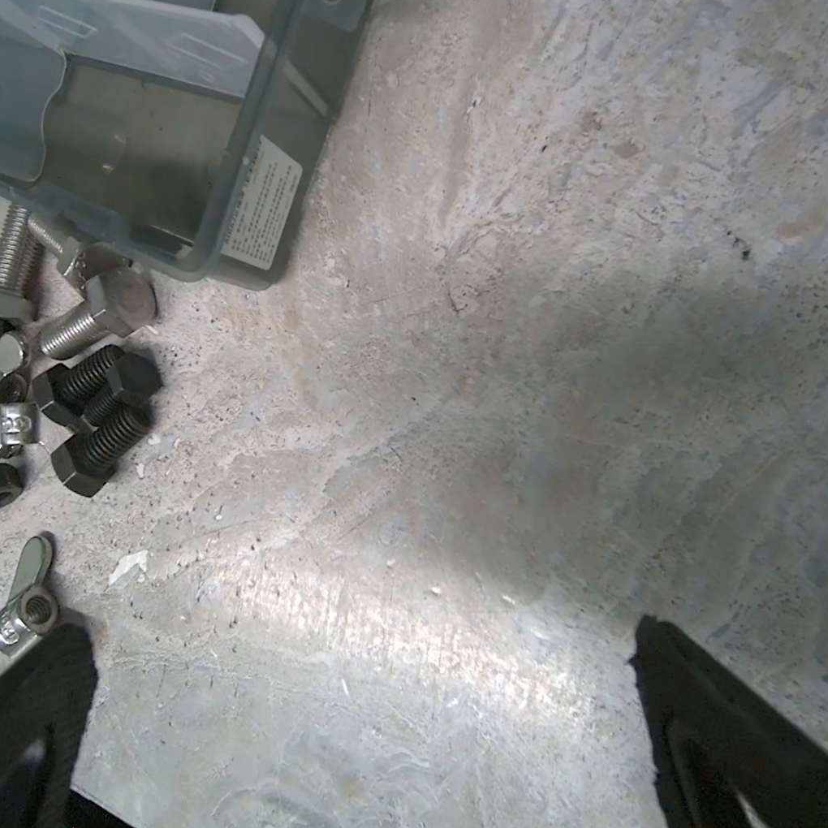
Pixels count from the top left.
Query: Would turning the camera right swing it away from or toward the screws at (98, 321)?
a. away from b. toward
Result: a.
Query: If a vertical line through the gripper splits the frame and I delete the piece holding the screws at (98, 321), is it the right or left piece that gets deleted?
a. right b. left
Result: b.
